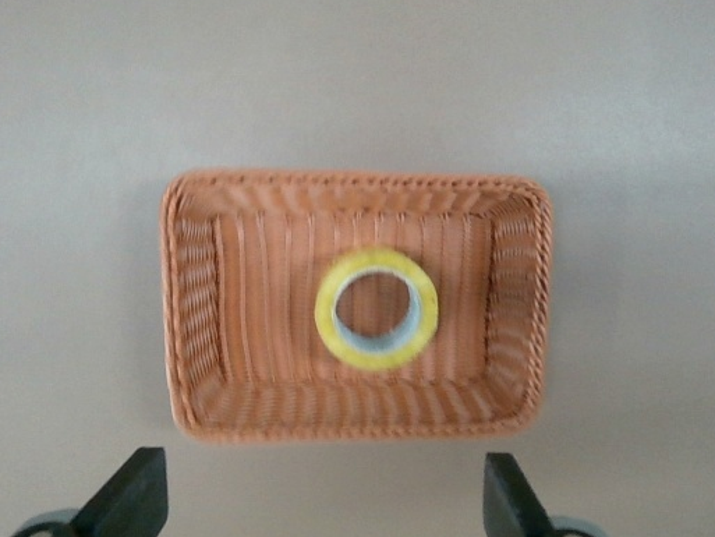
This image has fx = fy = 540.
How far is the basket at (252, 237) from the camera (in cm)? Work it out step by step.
Real span: about 34.7 cm
Edge pixels: (165, 306), (547, 306)
Span in pixels = 547 - 165 = 382 px
Depth = focal length * real span / span in pixels = 540 * 34.7 / 382 = 49.1 cm
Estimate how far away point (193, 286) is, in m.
0.50
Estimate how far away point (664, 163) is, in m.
0.56
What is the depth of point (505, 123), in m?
0.53
